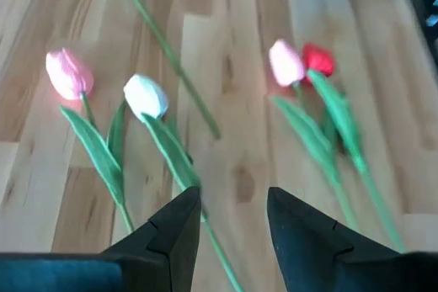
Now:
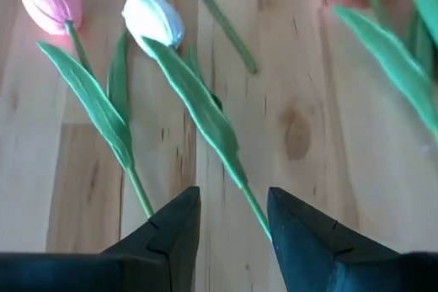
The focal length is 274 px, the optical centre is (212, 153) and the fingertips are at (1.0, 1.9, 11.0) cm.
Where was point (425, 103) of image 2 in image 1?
[331, 168]
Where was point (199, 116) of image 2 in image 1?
[175, 167]
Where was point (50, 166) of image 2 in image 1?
[57, 198]
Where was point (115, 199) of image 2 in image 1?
[108, 227]
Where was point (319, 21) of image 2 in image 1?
[264, 104]
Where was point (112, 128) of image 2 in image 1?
[110, 171]
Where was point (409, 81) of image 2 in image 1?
[320, 152]
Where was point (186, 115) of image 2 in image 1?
[165, 167]
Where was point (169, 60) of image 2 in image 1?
[156, 125]
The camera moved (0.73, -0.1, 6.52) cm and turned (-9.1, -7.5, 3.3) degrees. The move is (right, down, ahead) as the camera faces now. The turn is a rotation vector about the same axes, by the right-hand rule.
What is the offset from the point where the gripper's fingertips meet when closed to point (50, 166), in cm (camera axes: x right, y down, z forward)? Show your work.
Same point in image 1: (57, 198)
Lens distortion: small
Without the rotation = (57, 198) rotated by (9.1, 7.5, -3.3) degrees = (105, 160)
Shift in x = 105 - 50 = 55 px
Pixels from centre = 105 - 212 = -107 px
Depth = (focal length * move right - pixels from centre * move ahead) / shift = (274 * 0.73 - (-107) * 6.52) / 55 = (200.02 - (-697.64)) / 55 = 897.66 / 55 = 16.3 cm
Right of the camera = (x - centre x) * depth / focal length = (50 - 212) * 16.3 / 274 = -9.6 cm
Down from the camera = (y - centre y) * depth / focal length = (166 - 153) * 16.3 / 274 = 0.8 cm
Offset = (right, down, depth) - fingertips = (-9.6, 0.8, 16.3) - (1.0, 1.9, 11.0) = (-10.6, -1.1, 5.3) cm
Between the fingers? no
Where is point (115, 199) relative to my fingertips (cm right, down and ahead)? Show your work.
Same point in image 1: (108, 227)
Lens distortion: small
Without the rotation = (108, 227) rotated by (9.1, 7.5, -3.3) degrees = (153, 184)
Shift in x = 153 - 115 = 38 px
Pixels from centre = 153 - 212 = -59 px
Depth = (focal length * move right - pixels from centre * move ahead) / shift = (274 * 0.73 - (-59) * 6.52) / 38 = (200.02 - (-384.68)) / 38 = 584.7 / 38 = 15.4 cm
Right of the camera = (x - centre x) * depth / focal length = (115 - 212) * 15.4 / 274 = -5.5 cm
Down from the camera = (y - centre y) * depth / focal length = (199 - 153) * 15.4 / 274 = 2.6 cm
Offset = (right, down, depth) - fingertips = (-5.5, 2.6, 15.4) - (1.0, 1.9, 11.0) = (-6.5, 0.7, 4.4) cm
Between the fingers? no
